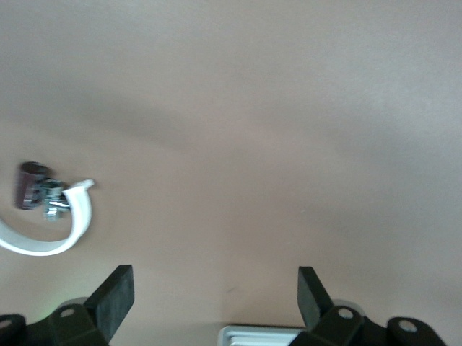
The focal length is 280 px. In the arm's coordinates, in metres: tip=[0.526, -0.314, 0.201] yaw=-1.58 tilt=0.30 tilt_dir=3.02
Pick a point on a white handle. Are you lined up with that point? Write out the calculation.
White handle: pixel (13, 241)
Going straight down, the gripper lands at: (229, 163)
Error right in the image ≈ -0.323 m
Error up in the image ≈ -0.116 m
Image right, in the arm's axes = (cos(yaw), sin(yaw)) = (cos(-1.58), sin(-1.58)) = (-0.009, -1.000)
Image up, in the arm's axes = (-sin(yaw), cos(yaw)) = (1.000, -0.009)
Move = error right × image right + error up × image up = -0.323 × (-0.009, -1.000) + (-0.116) × (1.000, -0.009) = (-0.113, 0.324) m
Goal = tip + move = (0.526, -0.314) + (-0.113, 0.324) = (0.413, 0.010) m
Distance to move = √((-0.113)² + 0.324²) = 0.343 m
Lined up (within 0.02 m)? 0.343 ≥ 0.02, so no
